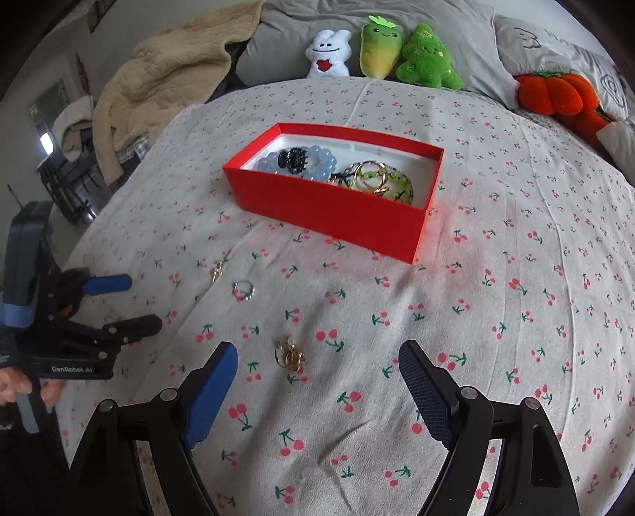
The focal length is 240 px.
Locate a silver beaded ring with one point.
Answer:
(243,290)

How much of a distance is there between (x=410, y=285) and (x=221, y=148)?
36.1 centimetres

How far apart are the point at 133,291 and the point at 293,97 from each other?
429 millimetres

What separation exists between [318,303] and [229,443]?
4.34 inches

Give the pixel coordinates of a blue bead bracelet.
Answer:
[322,159]

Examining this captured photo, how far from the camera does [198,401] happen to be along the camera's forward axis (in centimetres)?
6.7

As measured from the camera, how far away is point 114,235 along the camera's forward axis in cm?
27.6

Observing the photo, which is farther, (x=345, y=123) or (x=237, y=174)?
(x=345, y=123)

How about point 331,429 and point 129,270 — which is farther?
point 129,270

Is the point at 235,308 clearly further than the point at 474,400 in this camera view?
Yes

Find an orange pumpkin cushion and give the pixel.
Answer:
[556,95]

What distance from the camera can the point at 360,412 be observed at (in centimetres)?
12.2

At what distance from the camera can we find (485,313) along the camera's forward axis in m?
0.14

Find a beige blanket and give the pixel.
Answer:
(159, 79)

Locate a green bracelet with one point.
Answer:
[397,187]

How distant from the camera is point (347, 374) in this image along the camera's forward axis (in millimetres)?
138

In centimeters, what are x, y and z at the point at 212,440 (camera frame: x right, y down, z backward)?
(-6.5, 9.9, -11.6)

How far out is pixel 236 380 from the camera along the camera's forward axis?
0.14 meters

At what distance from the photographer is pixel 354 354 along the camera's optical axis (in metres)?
0.14

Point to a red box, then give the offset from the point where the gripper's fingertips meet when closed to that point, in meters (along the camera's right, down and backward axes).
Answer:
(330, 210), offset (0.007, -0.088, -0.049)

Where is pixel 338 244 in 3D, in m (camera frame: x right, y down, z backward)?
(0.016, -0.028, -0.199)

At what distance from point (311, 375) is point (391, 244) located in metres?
0.11

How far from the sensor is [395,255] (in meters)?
0.18
